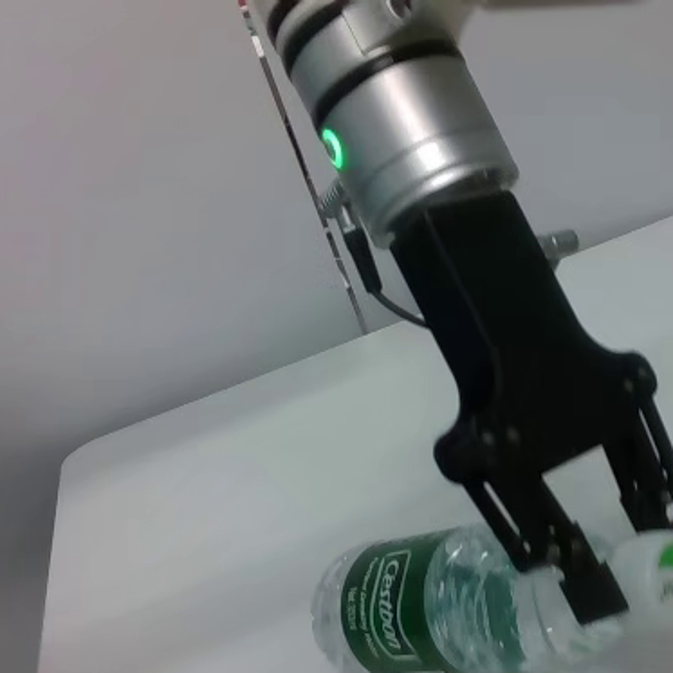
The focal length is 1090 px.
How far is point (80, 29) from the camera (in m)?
0.73
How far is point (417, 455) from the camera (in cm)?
65.7
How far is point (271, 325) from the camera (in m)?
0.86
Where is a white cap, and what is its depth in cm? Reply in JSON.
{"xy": [657, 572], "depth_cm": 35.4}
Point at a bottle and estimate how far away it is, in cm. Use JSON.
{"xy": [437, 605], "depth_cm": 41.7}
